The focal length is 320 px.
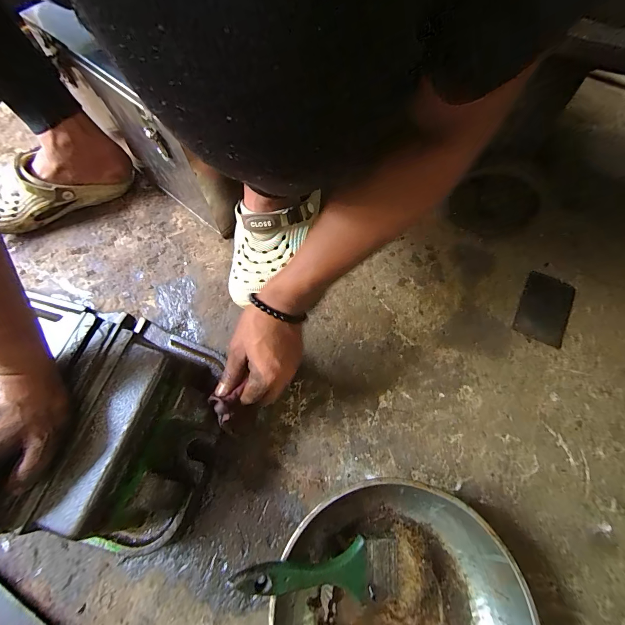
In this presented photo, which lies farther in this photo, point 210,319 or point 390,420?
point 210,319

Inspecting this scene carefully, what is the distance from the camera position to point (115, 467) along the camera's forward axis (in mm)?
295

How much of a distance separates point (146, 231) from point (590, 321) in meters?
0.737

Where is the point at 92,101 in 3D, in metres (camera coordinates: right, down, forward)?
(-0.349, -0.335, 0.503)

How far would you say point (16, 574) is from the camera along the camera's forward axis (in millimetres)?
373

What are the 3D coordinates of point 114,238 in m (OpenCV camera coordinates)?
(-0.350, -0.130, 0.560)

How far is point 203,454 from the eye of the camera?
0.401m

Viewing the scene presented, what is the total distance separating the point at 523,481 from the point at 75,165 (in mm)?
783

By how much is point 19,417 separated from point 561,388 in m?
0.613

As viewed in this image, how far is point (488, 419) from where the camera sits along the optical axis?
16.73 inches

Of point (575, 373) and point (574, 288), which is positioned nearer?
point (575, 373)

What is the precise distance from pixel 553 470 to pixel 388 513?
219 mm

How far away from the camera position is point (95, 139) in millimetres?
506

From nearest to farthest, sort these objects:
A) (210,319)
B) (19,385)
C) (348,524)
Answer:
(19,385), (348,524), (210,319)

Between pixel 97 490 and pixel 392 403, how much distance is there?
34.1cm

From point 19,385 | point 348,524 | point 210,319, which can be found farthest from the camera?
point 210,319

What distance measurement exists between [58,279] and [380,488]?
58.8 centimetres

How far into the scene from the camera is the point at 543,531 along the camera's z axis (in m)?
0.376

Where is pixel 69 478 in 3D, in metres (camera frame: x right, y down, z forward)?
(-0.221, 0.152, 0.289)

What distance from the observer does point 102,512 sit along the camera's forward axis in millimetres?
290

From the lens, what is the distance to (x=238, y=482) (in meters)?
0.398

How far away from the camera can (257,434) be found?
41.9cm

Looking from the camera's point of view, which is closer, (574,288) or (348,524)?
(348,524)
